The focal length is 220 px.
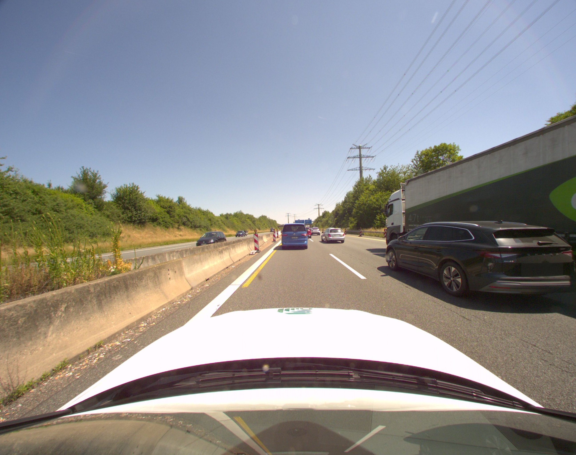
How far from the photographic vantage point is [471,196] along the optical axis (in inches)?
298

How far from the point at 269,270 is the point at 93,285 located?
17.0 feet

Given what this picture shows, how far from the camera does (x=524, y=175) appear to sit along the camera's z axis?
584 cm

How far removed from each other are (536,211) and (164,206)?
54.9 meters

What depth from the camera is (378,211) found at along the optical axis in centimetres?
4108

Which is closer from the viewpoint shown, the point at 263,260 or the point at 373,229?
the point at 263,260

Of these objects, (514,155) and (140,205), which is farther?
(140,205)

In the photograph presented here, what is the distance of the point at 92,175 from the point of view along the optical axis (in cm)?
3118

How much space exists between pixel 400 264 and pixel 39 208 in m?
33.5

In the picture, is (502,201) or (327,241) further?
(327,241)

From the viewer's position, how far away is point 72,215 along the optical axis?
83.5ft

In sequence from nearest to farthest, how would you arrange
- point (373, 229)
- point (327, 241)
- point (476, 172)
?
point (476, 172)
point (327, 241)
point (373, 229)

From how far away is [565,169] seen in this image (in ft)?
16.3

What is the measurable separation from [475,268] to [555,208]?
3223mm

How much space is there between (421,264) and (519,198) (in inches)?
133

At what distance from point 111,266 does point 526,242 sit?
747 cm

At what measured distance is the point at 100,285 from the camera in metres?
3.08

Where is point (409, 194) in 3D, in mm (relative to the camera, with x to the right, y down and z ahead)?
(6304, -1667, 11620)

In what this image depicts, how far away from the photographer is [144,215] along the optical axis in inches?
1523

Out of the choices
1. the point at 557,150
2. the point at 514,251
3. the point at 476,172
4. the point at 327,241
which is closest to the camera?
the point at 514,251

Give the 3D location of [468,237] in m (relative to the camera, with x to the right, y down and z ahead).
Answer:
(3.68, 0.23, 4.50)

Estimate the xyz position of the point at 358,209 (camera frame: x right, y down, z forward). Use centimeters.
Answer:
(1532, -378, 4977)

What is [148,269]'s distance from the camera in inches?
164
